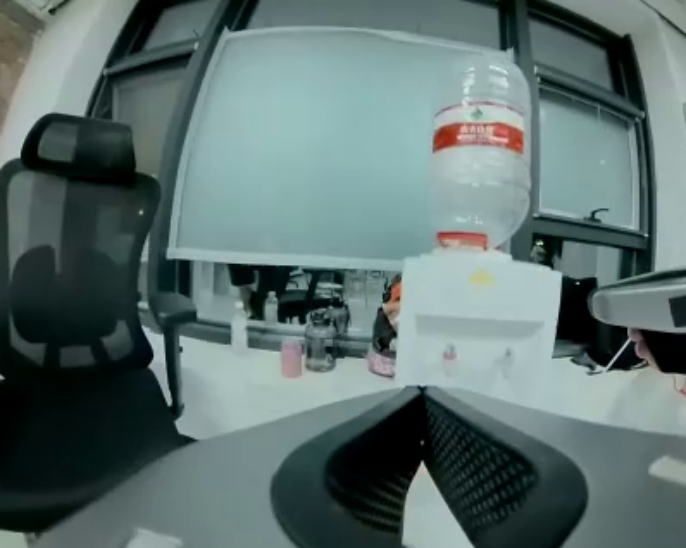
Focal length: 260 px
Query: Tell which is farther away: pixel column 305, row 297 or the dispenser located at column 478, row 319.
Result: pixel column 305, row 297
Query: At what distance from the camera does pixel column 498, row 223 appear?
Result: 44.0 cm
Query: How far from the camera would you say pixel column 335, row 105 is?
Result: 108.7 cm
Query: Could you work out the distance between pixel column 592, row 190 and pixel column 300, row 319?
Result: 163.6 cm
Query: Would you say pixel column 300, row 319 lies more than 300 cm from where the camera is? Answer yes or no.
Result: no
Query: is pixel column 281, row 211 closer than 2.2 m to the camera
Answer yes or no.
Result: yes
